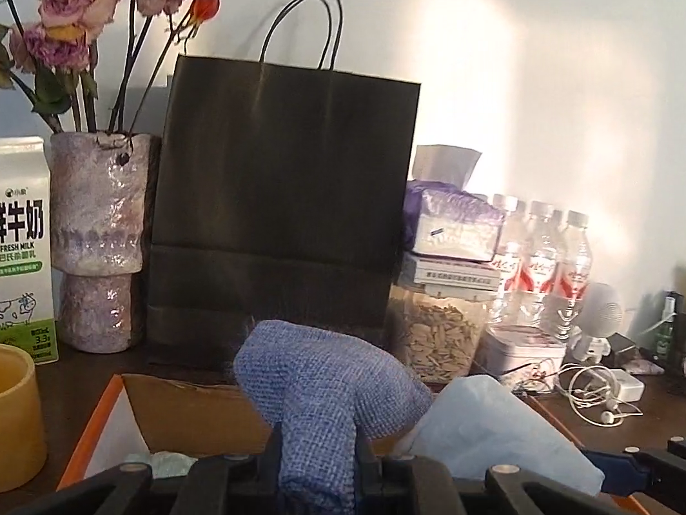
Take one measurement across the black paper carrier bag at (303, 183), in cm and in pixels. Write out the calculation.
Real size ≈ 24.6 cm
Edge pixels: (159, 166), (403, 196)
Size in pixels = √((403 − 159)² + (196 − 166)²) = 246 px
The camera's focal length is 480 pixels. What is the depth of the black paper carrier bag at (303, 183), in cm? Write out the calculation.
Depth = focal length × real size ÷ size in pixels = 480 × 24.6 ÷ 246 = 48.0 cm
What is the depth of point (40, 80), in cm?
38.0
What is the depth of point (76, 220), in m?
0.430
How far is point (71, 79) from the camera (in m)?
0.375
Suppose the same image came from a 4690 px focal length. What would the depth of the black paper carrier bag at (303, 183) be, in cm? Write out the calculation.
Depth = focal length × real size ÷ size in pixels = 4690 × 24.6 ÷ 246 = 469.0 cm
